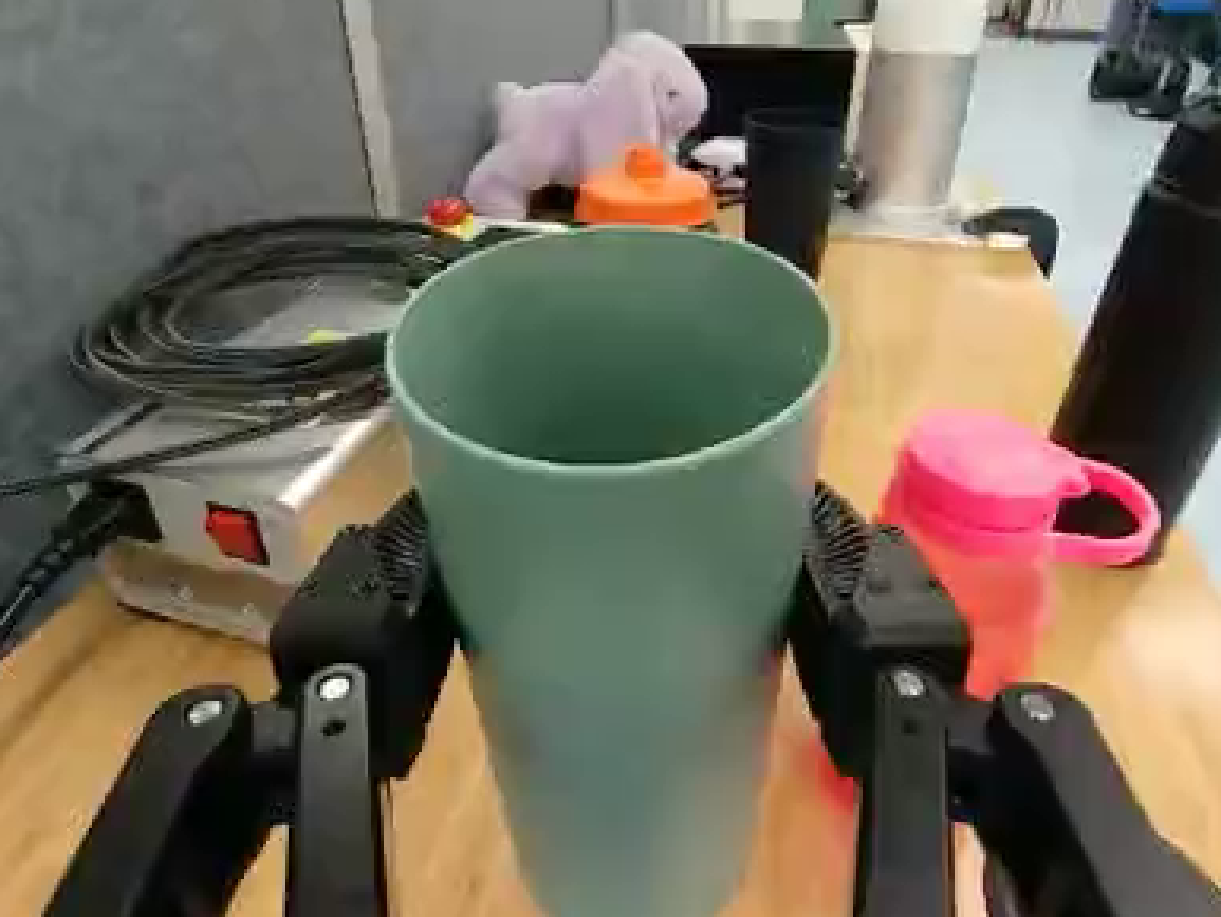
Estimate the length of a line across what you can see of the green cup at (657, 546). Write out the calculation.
True span ~ 15.0 cm
Endpoints: (582, 229), (736, 881)
Span in pixels = sqrt((736 - 582)**2 + (881 - 229)**2) = 670 px
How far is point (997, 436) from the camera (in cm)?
24.8
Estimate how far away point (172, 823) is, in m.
0.101
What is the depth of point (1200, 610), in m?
0.394
